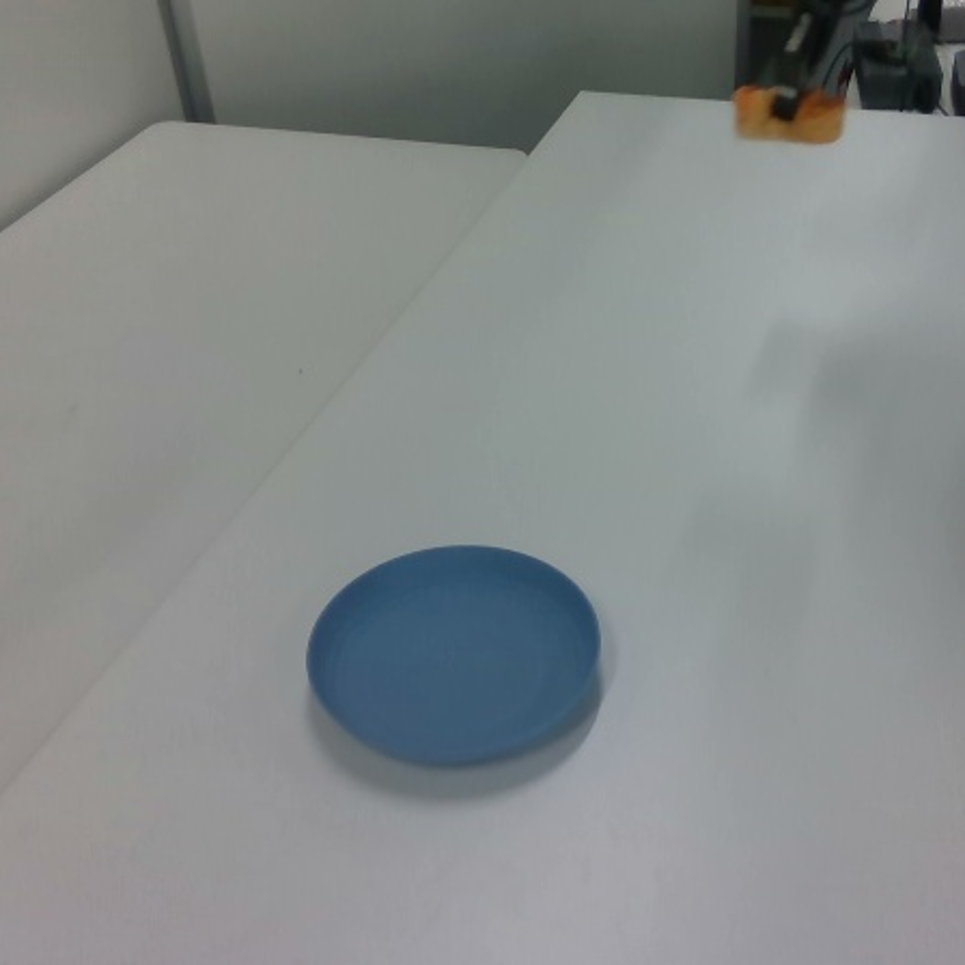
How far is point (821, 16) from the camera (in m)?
1.134
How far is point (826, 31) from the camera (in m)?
1.156
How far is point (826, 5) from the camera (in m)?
1.134
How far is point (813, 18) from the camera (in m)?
1.137
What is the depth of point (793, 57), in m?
1.141
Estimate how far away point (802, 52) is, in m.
1.133
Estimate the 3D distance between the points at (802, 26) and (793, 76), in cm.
5.2
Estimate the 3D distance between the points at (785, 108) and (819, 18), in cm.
10.5
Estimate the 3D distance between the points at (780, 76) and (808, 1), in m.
0.073
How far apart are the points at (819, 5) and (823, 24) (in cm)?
3.1
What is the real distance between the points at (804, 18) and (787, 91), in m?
0.084
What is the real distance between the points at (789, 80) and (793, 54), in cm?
4.7
